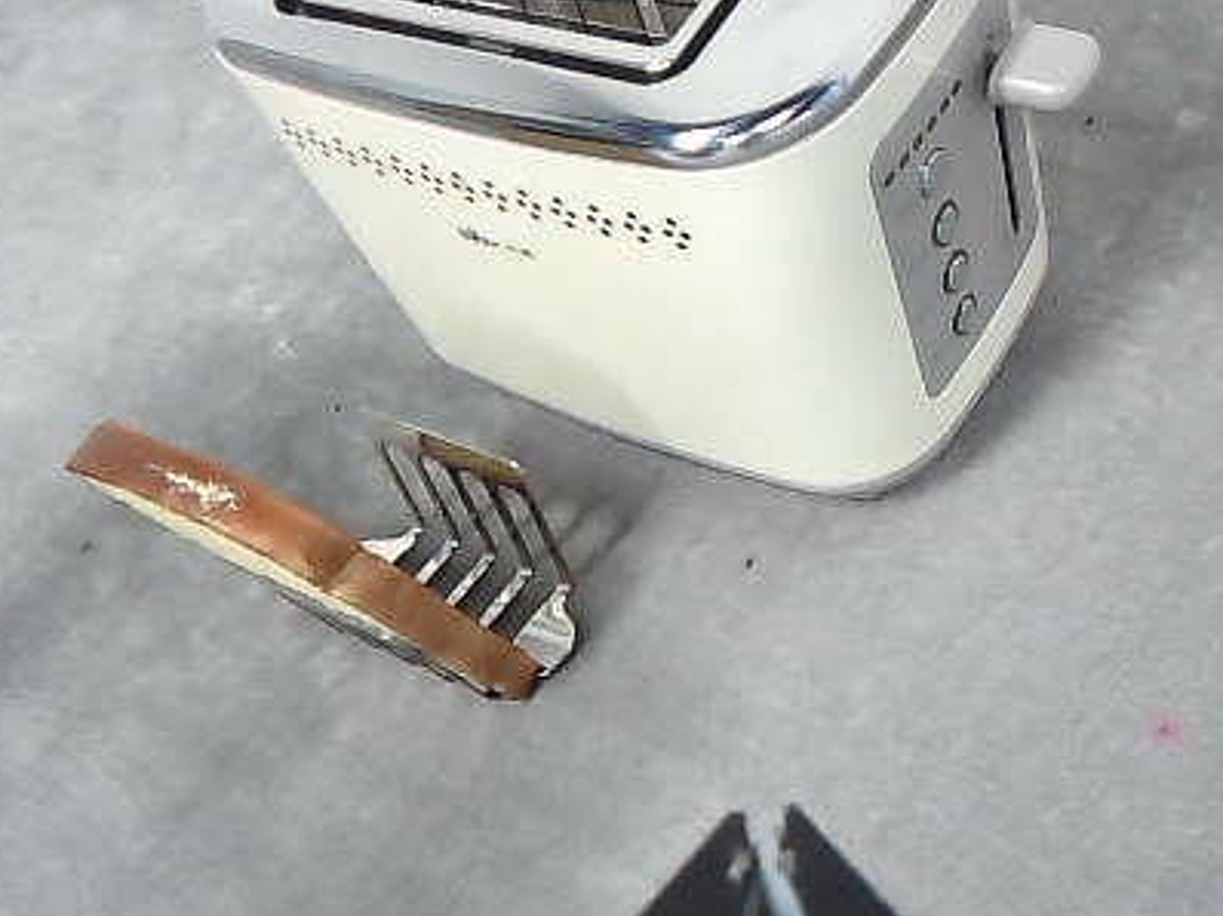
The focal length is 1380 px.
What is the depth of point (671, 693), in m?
0.48
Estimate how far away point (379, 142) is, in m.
0.43
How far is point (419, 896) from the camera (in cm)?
47.0
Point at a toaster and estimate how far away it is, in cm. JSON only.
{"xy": [662, 121], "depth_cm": 36.0}
